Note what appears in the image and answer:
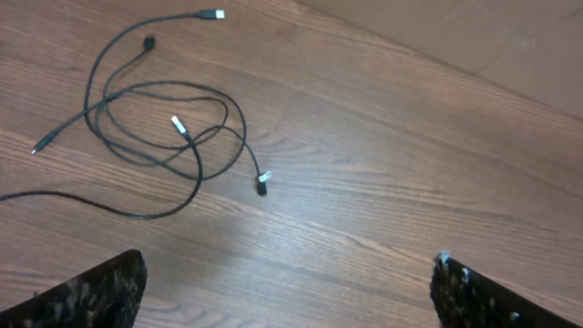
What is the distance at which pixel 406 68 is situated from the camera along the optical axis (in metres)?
0.566

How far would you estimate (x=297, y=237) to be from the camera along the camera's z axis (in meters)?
0.468

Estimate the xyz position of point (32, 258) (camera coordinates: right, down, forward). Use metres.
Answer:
(-0.348, 0.125, 0.392)

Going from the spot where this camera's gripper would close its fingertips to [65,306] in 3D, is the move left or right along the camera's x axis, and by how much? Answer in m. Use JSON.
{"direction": "left", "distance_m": 0.048}

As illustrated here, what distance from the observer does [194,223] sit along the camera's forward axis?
44.1 cm

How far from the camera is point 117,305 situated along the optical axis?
0.082m

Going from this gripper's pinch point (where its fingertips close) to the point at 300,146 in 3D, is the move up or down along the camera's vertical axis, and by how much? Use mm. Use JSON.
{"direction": "up", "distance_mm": 64}

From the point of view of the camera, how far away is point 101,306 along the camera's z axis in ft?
0.247

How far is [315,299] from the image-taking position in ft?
1.502

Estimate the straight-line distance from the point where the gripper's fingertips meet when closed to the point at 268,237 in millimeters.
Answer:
374

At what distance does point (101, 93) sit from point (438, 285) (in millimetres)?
508

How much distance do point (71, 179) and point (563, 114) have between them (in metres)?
0.929

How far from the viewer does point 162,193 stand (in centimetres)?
43.9

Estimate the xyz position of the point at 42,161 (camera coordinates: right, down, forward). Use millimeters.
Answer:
(-353, -4, 413)

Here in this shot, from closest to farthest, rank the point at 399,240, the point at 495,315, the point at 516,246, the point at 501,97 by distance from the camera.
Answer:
the point at 495,315 → the point at 399,240 → the point at 516,246 → the point at 501,97

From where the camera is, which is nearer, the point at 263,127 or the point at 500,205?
the point at 263,127

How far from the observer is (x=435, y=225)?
521 mm

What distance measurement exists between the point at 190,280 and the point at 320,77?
0.389m

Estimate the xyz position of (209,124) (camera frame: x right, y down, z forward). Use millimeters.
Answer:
(-132, -64, 470)

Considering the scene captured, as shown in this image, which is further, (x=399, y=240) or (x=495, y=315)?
(x=399, y=240)

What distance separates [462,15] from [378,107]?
192mm

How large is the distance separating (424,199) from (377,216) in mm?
98

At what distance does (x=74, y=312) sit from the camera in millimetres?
66

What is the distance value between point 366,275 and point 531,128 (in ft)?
1.538

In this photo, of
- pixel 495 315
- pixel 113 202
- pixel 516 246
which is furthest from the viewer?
pixel 516 246

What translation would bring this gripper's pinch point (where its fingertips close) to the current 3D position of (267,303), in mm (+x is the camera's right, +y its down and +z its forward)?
(-37, 175, 347)

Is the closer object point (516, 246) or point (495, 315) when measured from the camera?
point (495, 315)
